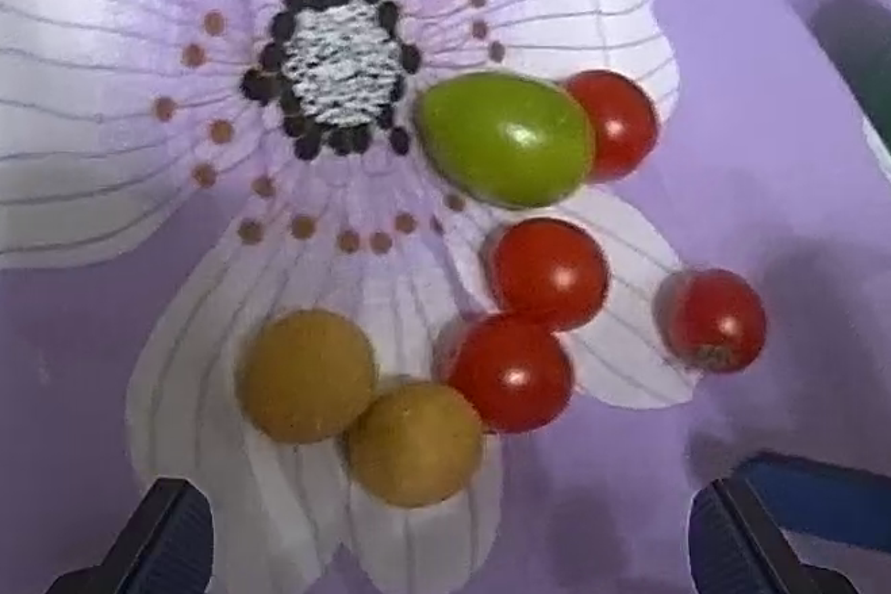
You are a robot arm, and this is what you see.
[request] What would you say the width of the green fruit at x=513, y=140 is? Use cm. Use a full sentence.
[reply] The span of the green fruit at x=513, y=140 from edge to edge is 4.6 centimeters.
[request] Of the green fruit at x=513, y=140 and the red tomato at x=513, y=371, which sits deeper in the scene? Use a full sentence.
[reply] Out of the green fruit at x=513, y=140 and the red tomato at x=513, y=371, the one further from the camera is the green fruit.
